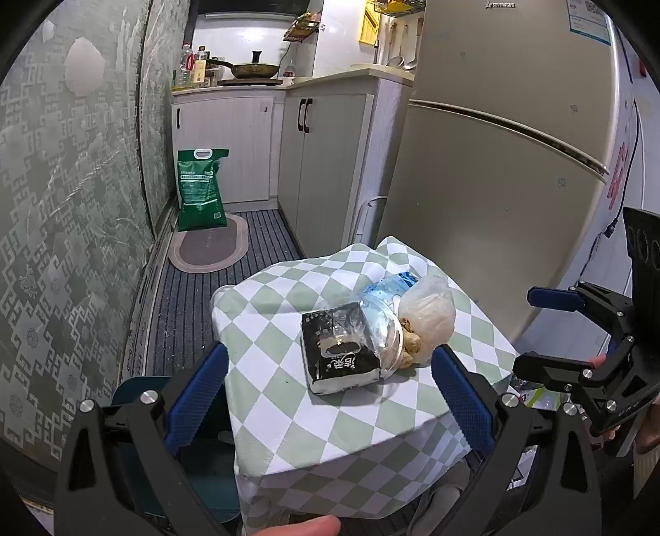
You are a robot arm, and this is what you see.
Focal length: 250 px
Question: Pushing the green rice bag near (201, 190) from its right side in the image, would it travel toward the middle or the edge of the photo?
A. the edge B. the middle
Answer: A

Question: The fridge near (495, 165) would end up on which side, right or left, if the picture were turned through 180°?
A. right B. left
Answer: B

